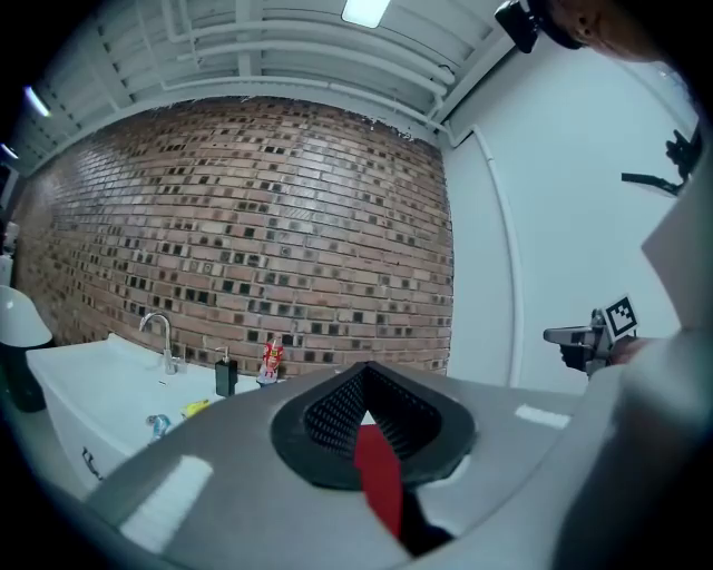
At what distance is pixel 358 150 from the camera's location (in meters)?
0.841

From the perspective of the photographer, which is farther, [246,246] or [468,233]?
[468,233]

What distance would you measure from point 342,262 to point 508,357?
85.1 centimetres

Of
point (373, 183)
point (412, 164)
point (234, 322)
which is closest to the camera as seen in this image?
point (234, 322)

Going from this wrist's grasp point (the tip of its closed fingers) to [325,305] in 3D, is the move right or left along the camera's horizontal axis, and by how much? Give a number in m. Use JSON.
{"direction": "left", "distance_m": 0.150}

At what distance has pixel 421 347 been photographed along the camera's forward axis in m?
0.824

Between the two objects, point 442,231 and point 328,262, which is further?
point 442,231

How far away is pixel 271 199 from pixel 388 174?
664mm

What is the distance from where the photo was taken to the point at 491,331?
0.657 m

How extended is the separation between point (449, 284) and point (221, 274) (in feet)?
3.794

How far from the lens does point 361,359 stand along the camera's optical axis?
2.377 ft

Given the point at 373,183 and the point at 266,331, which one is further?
the point at 373,183

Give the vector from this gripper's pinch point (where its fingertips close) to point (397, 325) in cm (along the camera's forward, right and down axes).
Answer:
(68.4, 17.6, 15.0)

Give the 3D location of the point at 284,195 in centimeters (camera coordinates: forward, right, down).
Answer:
(69.3, -34.7, -41.3)

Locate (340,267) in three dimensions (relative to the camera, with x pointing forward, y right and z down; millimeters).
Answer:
(739, -84, -72)

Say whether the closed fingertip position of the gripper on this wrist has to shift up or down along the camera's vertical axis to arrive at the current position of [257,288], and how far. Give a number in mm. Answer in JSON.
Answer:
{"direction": "up", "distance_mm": 33}

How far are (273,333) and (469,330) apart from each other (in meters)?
0.942

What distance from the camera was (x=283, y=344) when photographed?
2.077ft

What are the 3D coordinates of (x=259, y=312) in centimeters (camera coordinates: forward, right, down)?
(61.8, -40.5, 11.5)

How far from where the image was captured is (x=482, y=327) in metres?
0.706

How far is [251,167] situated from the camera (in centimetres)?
65.2

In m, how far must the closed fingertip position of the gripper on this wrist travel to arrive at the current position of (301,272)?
0.637

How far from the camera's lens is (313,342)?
671 millimetres

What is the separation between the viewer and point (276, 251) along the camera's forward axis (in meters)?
0.663

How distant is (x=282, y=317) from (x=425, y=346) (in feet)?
2.348

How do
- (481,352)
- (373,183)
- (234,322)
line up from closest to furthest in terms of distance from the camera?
(234,322) < (481,352) < (373,183)

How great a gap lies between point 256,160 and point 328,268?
68.1cm
